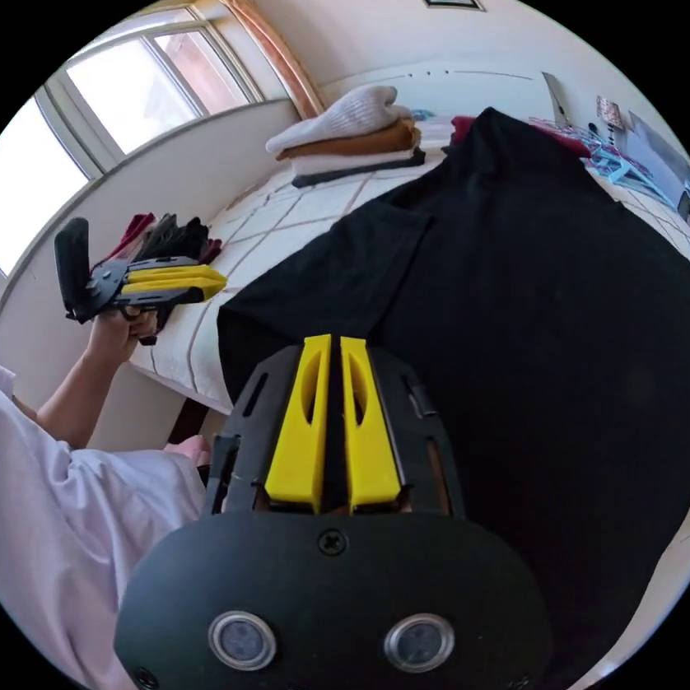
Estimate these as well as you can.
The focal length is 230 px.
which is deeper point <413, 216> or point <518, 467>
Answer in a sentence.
Looking at point <413, 216> and point <518, 467>, the one further back is point <413, 216>.

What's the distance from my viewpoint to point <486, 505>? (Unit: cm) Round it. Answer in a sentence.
The photo places point <486, 505> at a depth of 11 cm.

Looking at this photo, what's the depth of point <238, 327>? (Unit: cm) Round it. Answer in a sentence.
The depth of point <238, 327> is 28 cm.

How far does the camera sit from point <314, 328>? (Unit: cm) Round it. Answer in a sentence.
The range from the camera to point <314, 328> is 23 cm.

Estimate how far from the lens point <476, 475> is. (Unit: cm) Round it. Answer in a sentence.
The distance from the camera to point <476, 475> is 13 cm.

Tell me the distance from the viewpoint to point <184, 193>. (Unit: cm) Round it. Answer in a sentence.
Point <184, 193> is at a depth of 82 cm.

